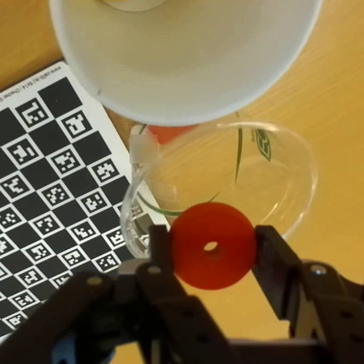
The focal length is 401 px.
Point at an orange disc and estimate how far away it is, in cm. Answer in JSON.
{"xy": [214, 268], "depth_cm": 16.5}
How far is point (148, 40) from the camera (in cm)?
19.8
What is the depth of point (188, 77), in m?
0.170
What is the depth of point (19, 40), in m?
0.225
